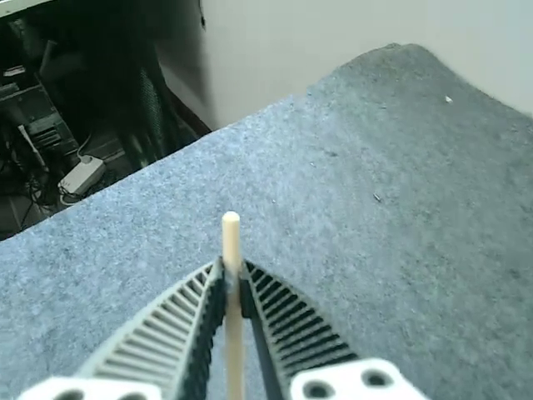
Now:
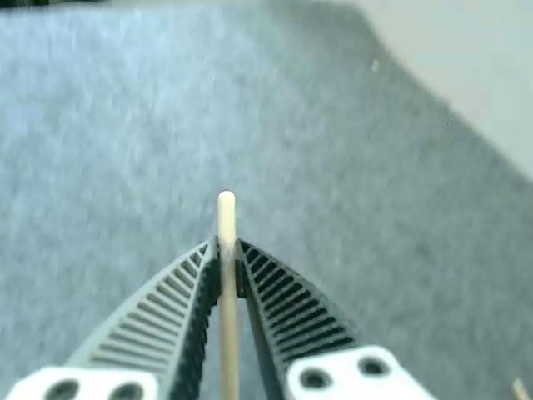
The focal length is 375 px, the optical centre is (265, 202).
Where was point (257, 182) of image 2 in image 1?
[360, 239]
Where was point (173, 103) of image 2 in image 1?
[288, 191]
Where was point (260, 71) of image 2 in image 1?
[346, 140]
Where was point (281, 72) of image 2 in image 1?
[363, 135]
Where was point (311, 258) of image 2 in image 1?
[413, 295]
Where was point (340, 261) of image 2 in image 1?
[437, 293]
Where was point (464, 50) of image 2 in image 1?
out of view
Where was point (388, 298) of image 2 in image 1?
[483, 319]
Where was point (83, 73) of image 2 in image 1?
[227, 185]
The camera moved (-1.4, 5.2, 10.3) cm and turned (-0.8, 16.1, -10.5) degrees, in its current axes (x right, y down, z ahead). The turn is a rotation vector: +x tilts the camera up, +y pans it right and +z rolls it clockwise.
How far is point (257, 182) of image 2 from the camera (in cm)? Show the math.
Match in image 1: (360, 239)
Lens distortion: small
With the camera's turn undone = (360, 239) rotated by (0.8, -16.1, 10.5) degrees = (246, 239)
Parallax in y = 239 − 182 = 57 px
Pixels from centre = 239 − 202 = 37 px
Depth = (focal length × move down − pixels from centre × move ahead) / parallax = (375 × 5.2 − 37 × 10.3) / 57 = (1950 − 381.1) / 57 = 1568.9 / 57 = 27.5 cm
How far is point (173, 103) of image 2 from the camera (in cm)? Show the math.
Match in image 1: (288, 191)
Lens distortion: small
With the camera's turn undone = (288, 191) rotated by (0.8, -16.1, 10.5) degrees = (184, 180)
Parallax in y = 180 − 103 = 77 px
Pixels from centre = 180 − 202 = -22 px
Depth = (focal length × move down − pixels from centre × move ahead) / parallax = (375 × 5.2 − (-22) × 10.3) / 77 = (1950 − (-226.6)) / 77 = 2176.6 / 77 = 28.3 cm
